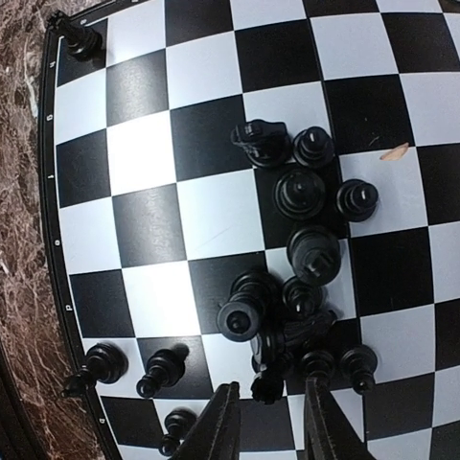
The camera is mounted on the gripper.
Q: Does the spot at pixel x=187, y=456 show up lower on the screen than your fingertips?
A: Yes
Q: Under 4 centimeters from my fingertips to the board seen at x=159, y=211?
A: No
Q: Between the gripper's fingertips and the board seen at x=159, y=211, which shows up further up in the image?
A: The board seen at x=159, y=211
